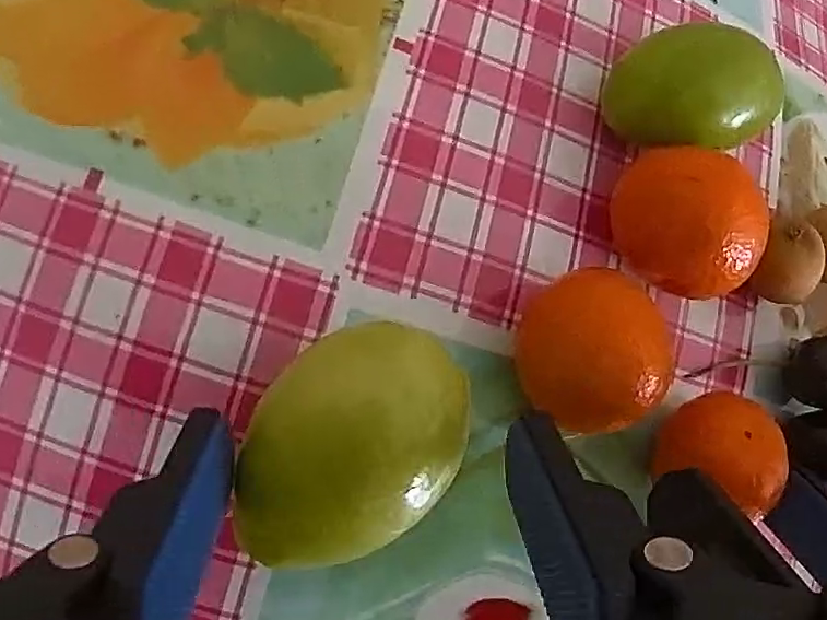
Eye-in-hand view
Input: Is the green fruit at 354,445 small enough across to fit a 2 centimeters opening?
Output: No
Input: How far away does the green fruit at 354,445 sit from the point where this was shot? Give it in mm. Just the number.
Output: 112
